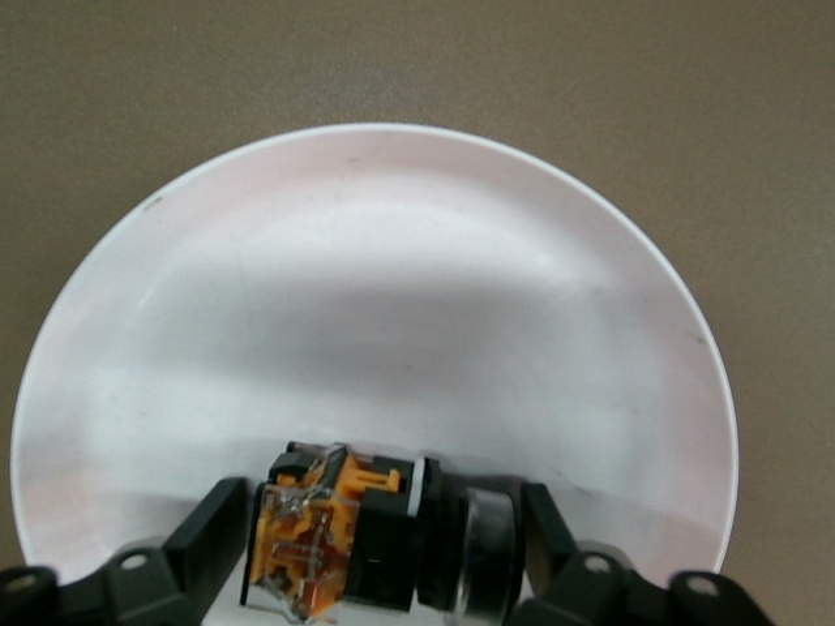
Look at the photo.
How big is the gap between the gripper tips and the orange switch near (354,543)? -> It measures 0.046 m.
